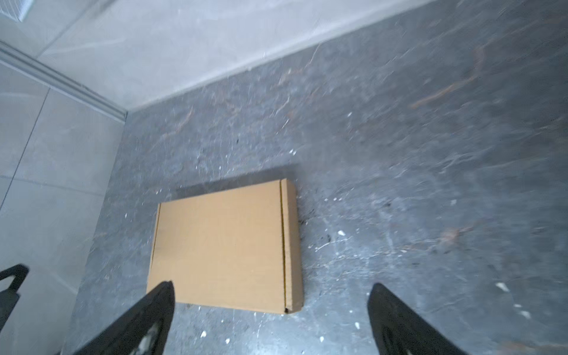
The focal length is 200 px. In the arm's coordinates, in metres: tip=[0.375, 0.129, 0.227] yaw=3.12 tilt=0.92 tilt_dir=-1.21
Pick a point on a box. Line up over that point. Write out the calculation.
Box: at (225, 249)
Where the gripper would land: (338, 269)
Gap right in the picture ≈ -0.156 m
Gap up in the picture ≈ 0.027 m
Picture right, in the arm's axes = (cos(yaw), sin(yaw)) = (cos(3.12), sin(3.12)) = (-1.000, 0.022)
Picture up, in the arm's axes = (-sin(yaw), cos(yaw)) = (-0.022, -1.000)
Move = gap right * picture right + gap up * picture up = -0.156 * (-1.000, 0.022) + 0.027 * (-0.022, -1.000) = (0.155, -0.030) m
Goal = tip + move = (0.375, 0.129) + (0.155, -0.030) = (0.530, 0.099) m
Length of the move = sqrt(0.155^2 + (-0.030)^2) = 0.158 m
Already lined up (within 0.02 m)? 0.158 >= 0.02, so no
